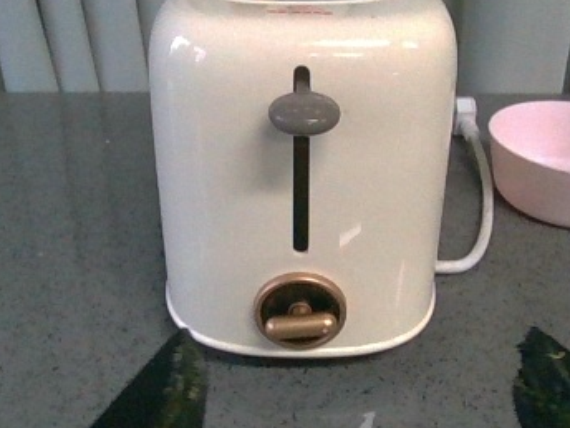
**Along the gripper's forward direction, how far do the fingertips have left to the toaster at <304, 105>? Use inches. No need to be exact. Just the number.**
5

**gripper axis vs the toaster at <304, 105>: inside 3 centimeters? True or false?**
True

